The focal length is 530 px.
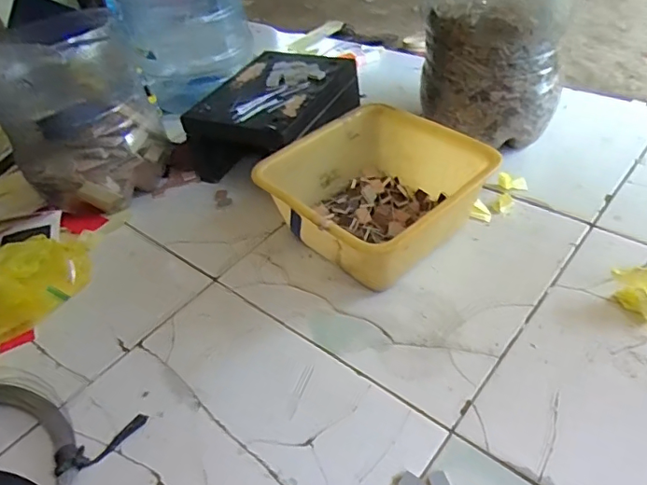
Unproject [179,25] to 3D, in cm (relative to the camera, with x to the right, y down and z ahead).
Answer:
(-30.5, -46.2, 112.9)

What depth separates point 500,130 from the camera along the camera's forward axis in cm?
84.7

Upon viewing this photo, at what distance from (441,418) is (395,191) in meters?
0.369

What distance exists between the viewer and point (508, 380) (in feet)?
1.951

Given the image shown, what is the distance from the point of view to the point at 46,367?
0.685 metres

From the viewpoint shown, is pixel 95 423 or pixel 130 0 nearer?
pixel 95 423

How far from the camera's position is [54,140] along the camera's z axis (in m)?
0.794

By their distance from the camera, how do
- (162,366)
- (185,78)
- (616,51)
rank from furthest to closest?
(616,51) > (185,78) > (162,366)

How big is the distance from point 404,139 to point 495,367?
1.246 feet

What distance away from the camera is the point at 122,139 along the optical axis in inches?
32.45

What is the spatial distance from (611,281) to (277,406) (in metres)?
0.446

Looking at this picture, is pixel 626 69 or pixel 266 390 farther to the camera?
pixel 626 69

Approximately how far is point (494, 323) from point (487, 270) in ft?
0.282

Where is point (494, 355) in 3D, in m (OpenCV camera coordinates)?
(0.205, 0.136, 0.621)

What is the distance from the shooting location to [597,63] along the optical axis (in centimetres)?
129.5

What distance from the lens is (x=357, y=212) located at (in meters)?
0.793

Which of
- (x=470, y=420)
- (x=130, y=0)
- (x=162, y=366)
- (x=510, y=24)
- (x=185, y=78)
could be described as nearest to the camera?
(x=470, y=420)

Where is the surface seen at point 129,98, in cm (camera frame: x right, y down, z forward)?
(-30.8, -22.9, 84.7)

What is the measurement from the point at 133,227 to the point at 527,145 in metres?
0.682

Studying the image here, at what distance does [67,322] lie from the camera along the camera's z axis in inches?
29.17

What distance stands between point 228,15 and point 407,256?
2.207ft

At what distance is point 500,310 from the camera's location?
66.6 centimetres
